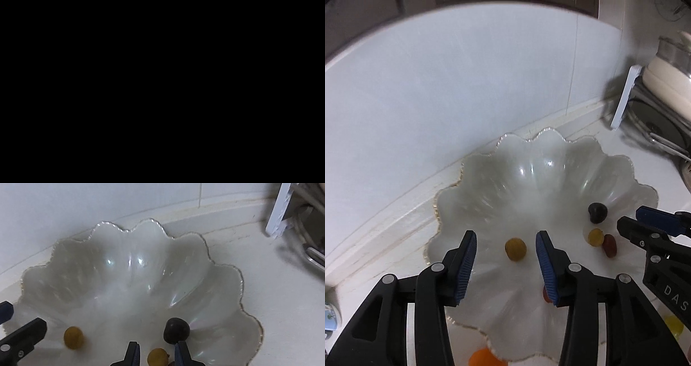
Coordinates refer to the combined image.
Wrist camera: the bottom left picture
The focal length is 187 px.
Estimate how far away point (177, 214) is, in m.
0.258
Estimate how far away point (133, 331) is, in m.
0.220
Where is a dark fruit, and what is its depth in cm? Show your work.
Pixel: (176, 330)
Edges: (173, 345), (180, 318)
Apparent size = sqrt((180 - 173)**2 + (345 - 318)**2) = 28 px
Physical size ~ 2.9 cm
Depth = focal length * physical size / apparent size = 187 * 2.9 / 28 = 19.4 cm
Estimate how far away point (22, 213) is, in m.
0.173
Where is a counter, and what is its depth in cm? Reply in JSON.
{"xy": [305, 331], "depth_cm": 19.7}
